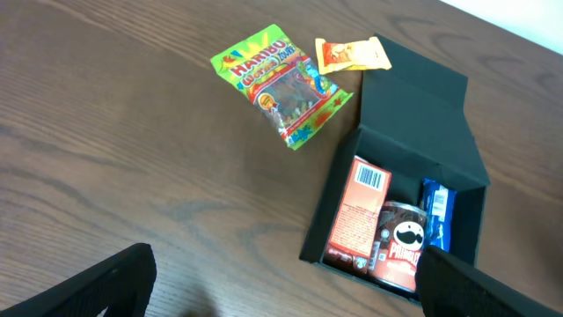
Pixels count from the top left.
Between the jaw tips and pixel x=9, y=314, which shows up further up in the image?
The jaw tips.
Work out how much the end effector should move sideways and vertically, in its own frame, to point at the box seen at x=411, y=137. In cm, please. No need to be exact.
Right: 18 cm and down: 7 cm.
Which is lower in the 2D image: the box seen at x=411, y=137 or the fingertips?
The fingertips.
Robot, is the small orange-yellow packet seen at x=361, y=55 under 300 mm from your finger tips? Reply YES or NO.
NO.
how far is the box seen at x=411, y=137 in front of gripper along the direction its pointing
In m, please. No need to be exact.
0.30 m.
